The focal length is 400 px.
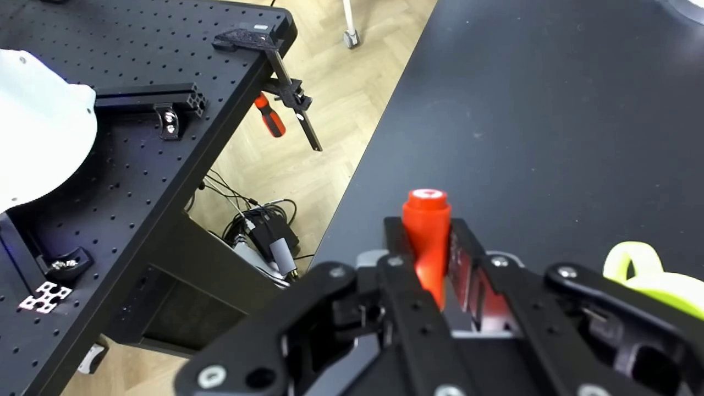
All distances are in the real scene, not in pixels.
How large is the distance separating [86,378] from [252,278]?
3.182 ft

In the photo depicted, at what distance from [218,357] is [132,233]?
15.85 inches

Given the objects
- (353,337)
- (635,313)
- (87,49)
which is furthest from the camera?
(87,49)

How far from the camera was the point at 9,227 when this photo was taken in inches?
16.96

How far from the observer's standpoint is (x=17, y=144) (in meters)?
0.399

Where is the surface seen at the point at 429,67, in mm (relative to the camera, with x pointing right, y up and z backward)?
(100, 175, -532)

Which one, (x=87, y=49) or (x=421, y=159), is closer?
(x=421, y=159)

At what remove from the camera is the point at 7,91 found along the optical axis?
0.384 meters

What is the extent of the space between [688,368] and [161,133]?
0.507 metres

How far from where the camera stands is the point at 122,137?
1.637 feet

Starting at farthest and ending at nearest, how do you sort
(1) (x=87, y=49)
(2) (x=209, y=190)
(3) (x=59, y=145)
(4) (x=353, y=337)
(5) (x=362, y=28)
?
(5) (x=362, y=28) > (2) (x=209, y=190) > (1) (x=87, y=49) > (3) (x=59, y=145) > (4) (x=353, y=337)

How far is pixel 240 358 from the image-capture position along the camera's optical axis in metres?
0.086

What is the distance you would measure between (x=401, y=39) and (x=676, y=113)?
52.10 inches

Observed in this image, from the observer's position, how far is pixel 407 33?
1633 millimetres

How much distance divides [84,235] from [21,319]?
0.323ft

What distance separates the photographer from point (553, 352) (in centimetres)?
8.1

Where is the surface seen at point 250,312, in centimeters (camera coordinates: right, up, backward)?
(-21.3, -23.2, -82.9)

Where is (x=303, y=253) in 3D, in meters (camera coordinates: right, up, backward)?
(-0.161, -0.170, -1.276)

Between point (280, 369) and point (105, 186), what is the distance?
1.554 ft

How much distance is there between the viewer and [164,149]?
476 mm

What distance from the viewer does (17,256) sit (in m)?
0.411

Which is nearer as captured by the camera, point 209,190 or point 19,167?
point 19,167

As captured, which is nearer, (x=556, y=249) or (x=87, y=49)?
(x=556, y=249)
